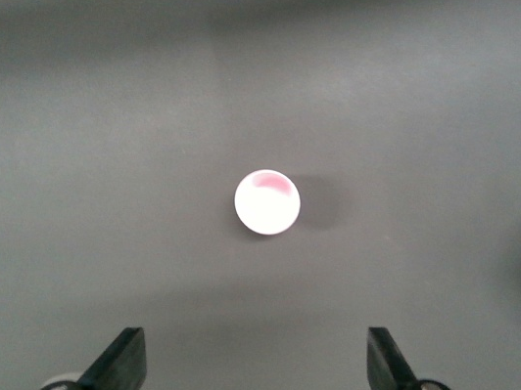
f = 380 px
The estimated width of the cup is 8.3cm.
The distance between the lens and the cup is 50.0cm.
